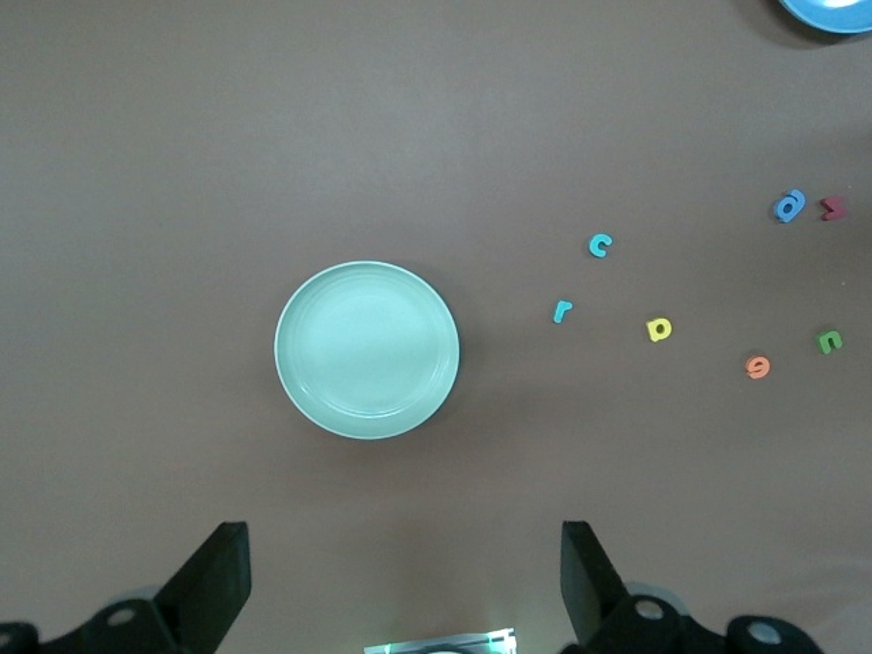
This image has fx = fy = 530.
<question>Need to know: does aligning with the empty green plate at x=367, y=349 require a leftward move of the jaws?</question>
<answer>yes</answer>
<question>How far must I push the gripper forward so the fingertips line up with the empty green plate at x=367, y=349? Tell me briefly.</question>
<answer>426 millimetres or so.</answer>
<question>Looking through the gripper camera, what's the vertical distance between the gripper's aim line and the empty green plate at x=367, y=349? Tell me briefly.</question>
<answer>The empty green plate at x=367, y=349 is 7 millimetres up.</answer>
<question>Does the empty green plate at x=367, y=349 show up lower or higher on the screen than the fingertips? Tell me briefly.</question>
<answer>In the image, the empty green plate at x=367, y=349 appears higher than the fingertips.</answer>
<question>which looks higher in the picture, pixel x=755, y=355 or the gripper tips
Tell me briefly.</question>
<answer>In the picture, pixel x=755, y=355 appears higher than the gripper tips.</answer>
